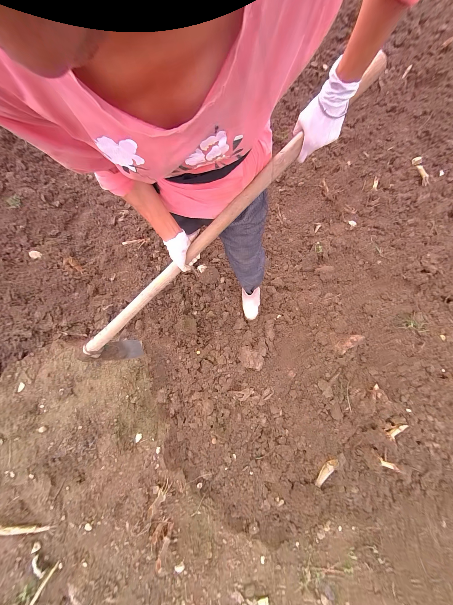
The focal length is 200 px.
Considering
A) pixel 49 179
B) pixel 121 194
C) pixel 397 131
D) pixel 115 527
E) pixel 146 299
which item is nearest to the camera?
pixel 121 194

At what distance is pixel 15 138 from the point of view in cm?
131.0

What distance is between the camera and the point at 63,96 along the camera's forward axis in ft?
0.508

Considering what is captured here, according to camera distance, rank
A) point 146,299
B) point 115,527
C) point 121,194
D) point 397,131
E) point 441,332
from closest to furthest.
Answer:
point 121,194, point 146,299, point 115,527, point 441,332, point 397,131

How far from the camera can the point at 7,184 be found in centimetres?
127.0

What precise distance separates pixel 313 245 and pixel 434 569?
1.593 m

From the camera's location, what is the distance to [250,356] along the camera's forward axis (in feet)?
3.408

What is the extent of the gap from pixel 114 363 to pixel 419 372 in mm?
1594

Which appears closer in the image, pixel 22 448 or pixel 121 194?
pixel 121 194

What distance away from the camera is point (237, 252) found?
678 mm

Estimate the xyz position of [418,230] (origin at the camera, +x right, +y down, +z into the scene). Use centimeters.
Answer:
(119.5, -44.5, 125.4)

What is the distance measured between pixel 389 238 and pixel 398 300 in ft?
1.273

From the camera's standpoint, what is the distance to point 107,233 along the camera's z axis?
1.254 metres

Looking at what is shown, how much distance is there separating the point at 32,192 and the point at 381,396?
2.329m

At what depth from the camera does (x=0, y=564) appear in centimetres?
87.1

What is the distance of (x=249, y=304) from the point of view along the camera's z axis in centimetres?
109.3

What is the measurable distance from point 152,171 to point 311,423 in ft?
3.897

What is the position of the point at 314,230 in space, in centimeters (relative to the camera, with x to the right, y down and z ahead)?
(53.6, -43.9, 123.4)

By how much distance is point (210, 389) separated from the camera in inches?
40.99

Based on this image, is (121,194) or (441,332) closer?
(121,194)

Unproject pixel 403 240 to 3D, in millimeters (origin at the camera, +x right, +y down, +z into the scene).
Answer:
(1104, -384, 1257)

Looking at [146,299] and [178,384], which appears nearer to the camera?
[146,299]

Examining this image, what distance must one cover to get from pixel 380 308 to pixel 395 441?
0.670 meters
